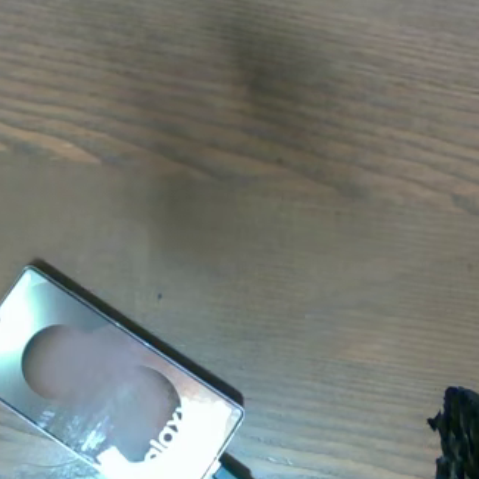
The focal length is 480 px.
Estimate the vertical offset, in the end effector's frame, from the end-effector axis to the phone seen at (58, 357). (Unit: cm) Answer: down: 11.6
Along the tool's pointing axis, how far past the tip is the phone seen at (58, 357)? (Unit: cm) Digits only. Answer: 15.9
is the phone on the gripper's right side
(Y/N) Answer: N
